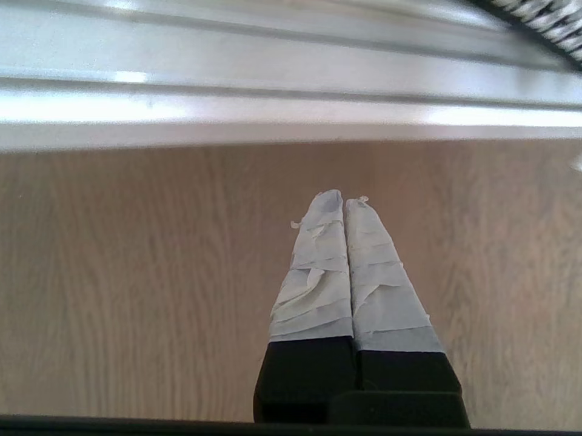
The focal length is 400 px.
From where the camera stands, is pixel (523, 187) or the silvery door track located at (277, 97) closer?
the silvery door track located at (277, 97)
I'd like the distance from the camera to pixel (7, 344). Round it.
26 centimeters
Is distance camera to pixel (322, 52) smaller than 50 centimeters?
yes
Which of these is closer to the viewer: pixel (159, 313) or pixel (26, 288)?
pixel (26, 288)
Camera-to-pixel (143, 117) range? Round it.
23 centimeters
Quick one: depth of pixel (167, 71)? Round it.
24 centimeters
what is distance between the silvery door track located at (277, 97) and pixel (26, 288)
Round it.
21 centimeters
